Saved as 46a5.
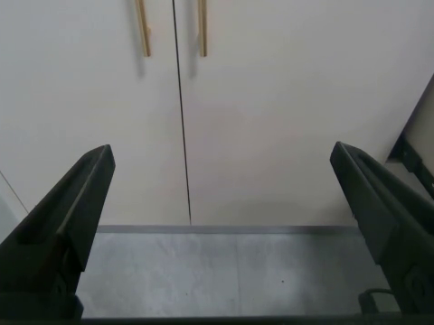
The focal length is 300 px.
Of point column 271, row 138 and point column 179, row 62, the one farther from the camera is point column 271, row 138.
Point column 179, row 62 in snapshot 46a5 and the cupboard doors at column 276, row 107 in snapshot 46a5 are 7.0 inches apart.
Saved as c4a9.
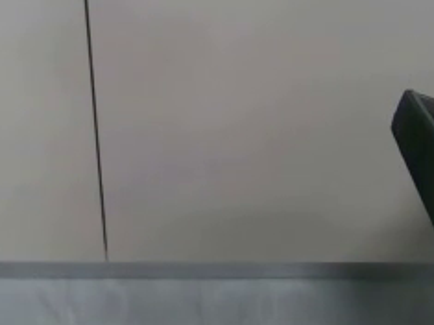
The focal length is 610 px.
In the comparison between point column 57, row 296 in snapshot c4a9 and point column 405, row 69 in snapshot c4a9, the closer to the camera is point column 405, row 69 in snapshot c4a9.
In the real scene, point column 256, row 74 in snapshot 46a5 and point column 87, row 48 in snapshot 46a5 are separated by 10.0 inches, point to point.
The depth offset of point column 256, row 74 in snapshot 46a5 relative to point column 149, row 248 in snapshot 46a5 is -12.9 inches.
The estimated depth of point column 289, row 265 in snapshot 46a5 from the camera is 29.9 inches.
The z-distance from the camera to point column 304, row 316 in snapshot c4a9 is 32.0 inches.
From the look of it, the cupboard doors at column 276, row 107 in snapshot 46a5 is 19.7 inches from the camera.
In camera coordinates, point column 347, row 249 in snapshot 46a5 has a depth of 31.4 inches.
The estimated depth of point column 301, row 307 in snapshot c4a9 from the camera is 32.3 inches.
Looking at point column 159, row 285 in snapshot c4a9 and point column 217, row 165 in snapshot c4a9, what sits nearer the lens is point column 217, row 165 in snapshot c4a9.
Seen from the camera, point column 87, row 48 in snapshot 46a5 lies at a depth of 16.5 inches.
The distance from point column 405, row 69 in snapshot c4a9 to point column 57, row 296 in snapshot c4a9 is 20.3 inches.
